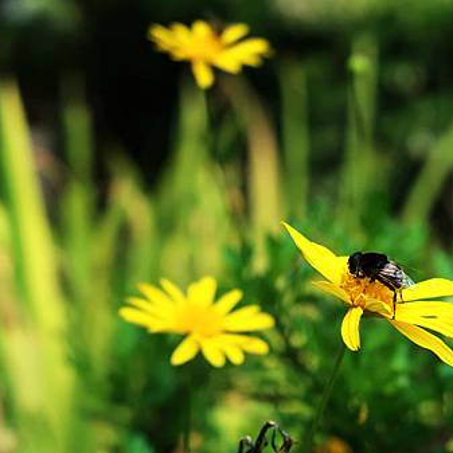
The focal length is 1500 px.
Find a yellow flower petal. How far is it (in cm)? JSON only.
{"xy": [428, 342], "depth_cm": 27.8}
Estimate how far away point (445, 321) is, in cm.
28.3
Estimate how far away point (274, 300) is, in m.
0.394
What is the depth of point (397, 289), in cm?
30.0
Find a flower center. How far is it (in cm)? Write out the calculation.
Position in the image: (366, 292)
Edge pixels: (340, 281), (391, 303)
Size in pixels = √((391 − 340)² + (303 − 281)²) = 56 px
Physical size ≈ 1.1 cm
Depth = focal length × physical size ÷ size in pixels = 1500 × 1.1 ÷ 56 = 29.5 cm
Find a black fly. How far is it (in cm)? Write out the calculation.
Position in the image: (379, 272)
Edge pixels: (352, 254), (407, 286)
Size in pixels = √((407 − 352)² + (286 − 254)²) = 64 px
Physical size ≈ 1.3 cm
Depth = focal length × physical size ÷ size in pixels = 1500 × 1.3 ÷ 64 = 30.5 cm
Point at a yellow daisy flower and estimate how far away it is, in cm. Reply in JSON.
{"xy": [382, 301], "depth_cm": 29.8}
